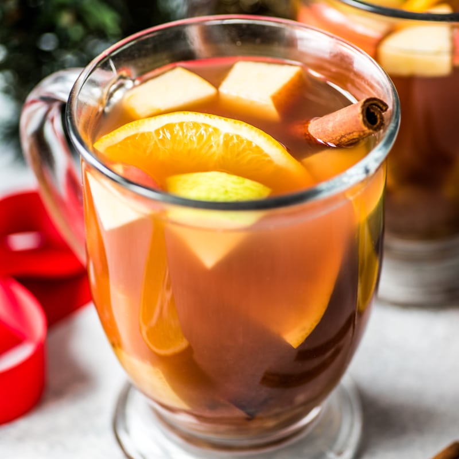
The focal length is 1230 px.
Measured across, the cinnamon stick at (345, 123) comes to 10 mm.
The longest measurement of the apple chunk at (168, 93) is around 26 mm.
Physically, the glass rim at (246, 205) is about 81 mm in length.
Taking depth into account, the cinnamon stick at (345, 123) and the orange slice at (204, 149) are 38 mm apart.
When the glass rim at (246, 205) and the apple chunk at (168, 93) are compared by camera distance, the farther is the apple chunk.
